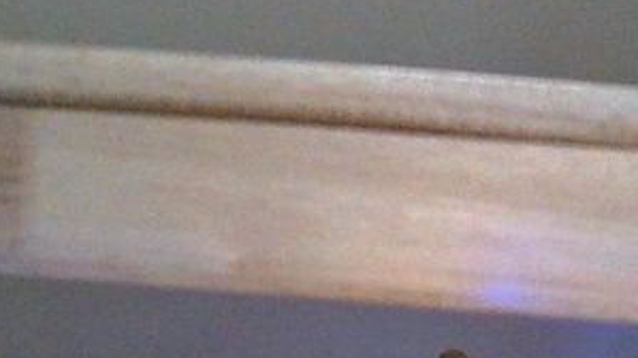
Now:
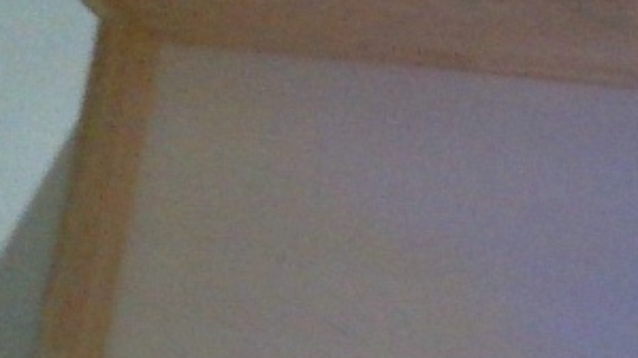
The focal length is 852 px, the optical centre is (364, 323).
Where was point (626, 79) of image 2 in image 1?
out of view
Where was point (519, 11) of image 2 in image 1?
out of view
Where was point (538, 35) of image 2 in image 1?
out of view
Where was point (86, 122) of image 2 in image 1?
out of view
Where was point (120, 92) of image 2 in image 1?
out of view
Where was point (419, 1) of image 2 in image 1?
out of view
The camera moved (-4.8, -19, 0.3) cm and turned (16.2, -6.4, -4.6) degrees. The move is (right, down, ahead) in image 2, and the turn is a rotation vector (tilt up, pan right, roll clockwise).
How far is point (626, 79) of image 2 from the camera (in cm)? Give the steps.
In image 1: out of view, so can't triangulate
Depth ≈ 55.8 cm
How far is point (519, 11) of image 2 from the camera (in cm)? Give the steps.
In image 1: out of view, so can't triangulate
Depth ≈ 48.6 cm
